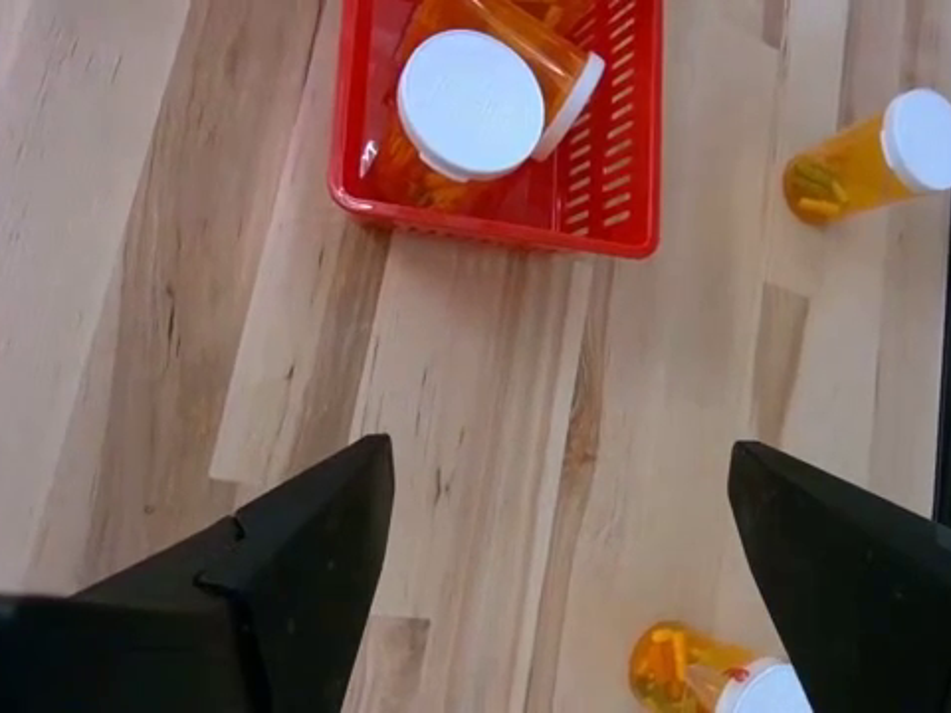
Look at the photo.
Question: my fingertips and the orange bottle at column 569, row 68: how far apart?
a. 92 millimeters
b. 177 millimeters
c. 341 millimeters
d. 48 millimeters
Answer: b

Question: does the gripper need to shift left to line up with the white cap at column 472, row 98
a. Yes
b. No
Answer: a

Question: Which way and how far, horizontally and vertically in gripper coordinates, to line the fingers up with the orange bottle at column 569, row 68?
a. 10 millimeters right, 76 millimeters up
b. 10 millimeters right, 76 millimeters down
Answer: a

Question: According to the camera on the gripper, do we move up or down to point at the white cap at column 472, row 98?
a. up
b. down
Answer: a

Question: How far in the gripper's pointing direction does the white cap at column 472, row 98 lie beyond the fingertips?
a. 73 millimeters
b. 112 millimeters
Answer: b

